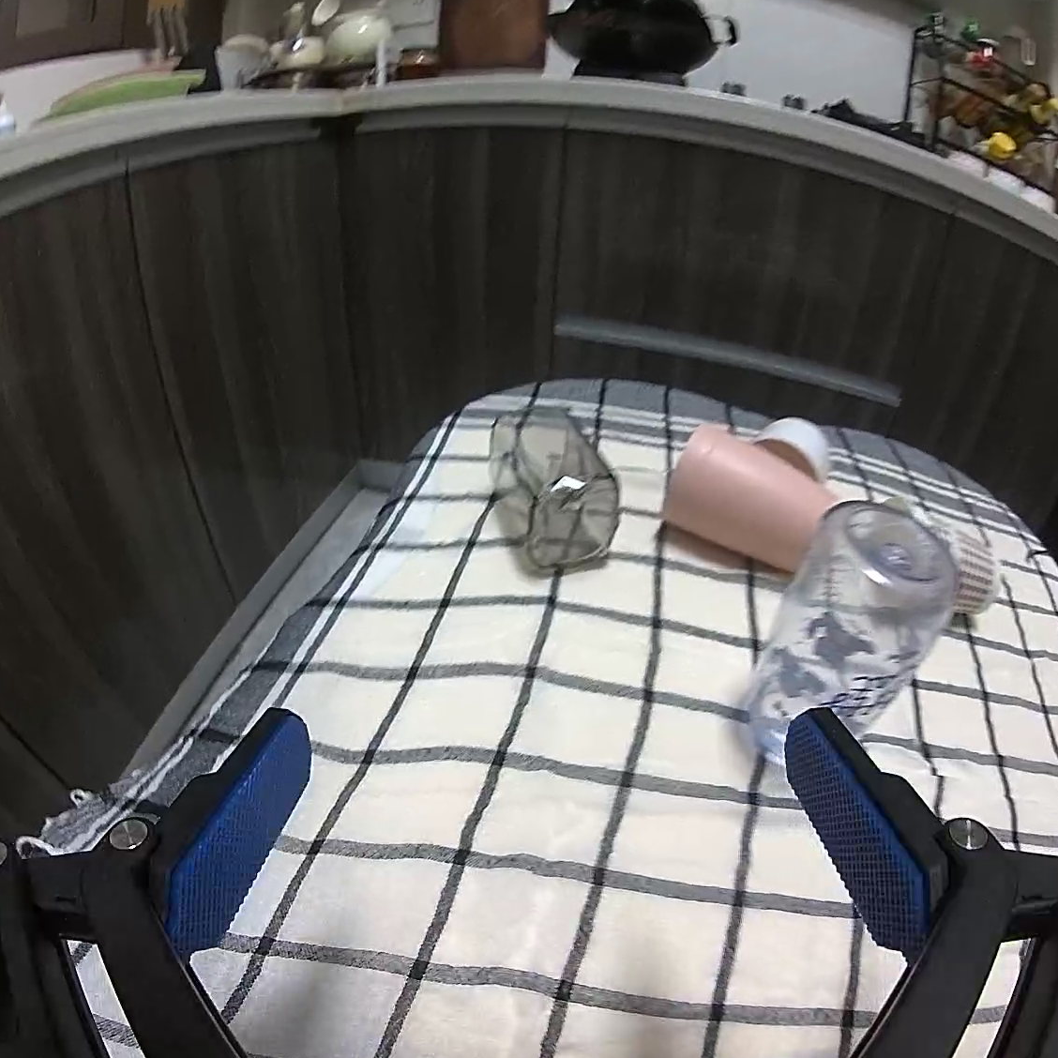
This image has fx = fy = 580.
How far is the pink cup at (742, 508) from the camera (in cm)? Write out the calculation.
Physical span ≈ 6.7 cm
Endpoints: (723, 546), (771, 454)
Span in the image = √((771 - 723)² + (546 - 454)²) = 104 px
Depth = focal length · physical span / span in the image = 580 · 6.7 / 104 = 37.4 cm
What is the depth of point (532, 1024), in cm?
16.0
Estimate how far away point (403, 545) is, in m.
0.364
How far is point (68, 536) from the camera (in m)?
0.461
